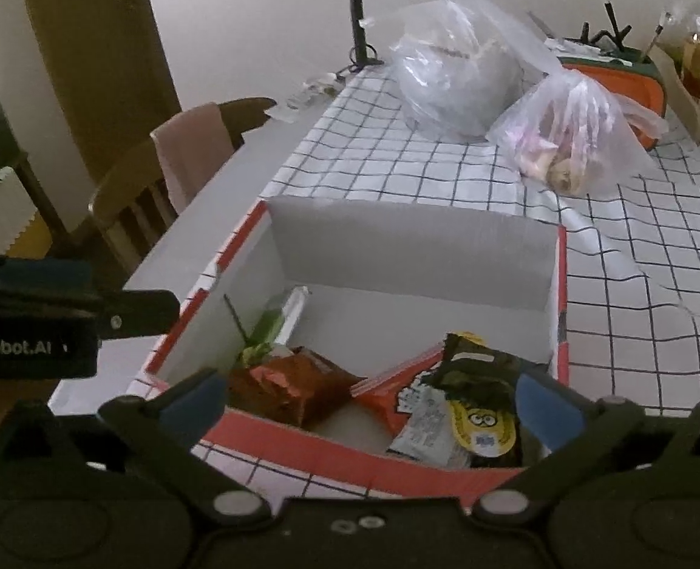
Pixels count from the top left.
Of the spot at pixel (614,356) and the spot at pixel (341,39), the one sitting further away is the spot at pixel (341,39).
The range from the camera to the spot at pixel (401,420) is 0.332 m.
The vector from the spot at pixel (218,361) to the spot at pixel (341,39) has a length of 0.893 m.
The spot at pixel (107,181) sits 0.733 m from the camera.
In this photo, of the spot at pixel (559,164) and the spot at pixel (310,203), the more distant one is the spot at pixel (559,164).
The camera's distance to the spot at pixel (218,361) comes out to 0.387 m.
